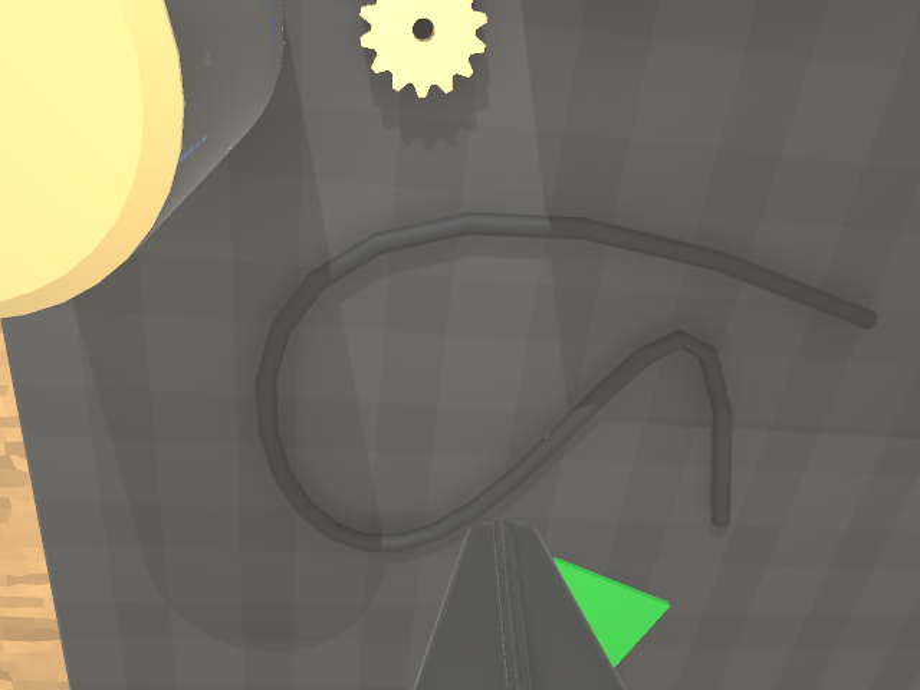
the gear left/right of gripper	left
TCP lateral offset to the can (m; count right as positive)	-0.05
tool tip to the gear along axis (m)	0.12
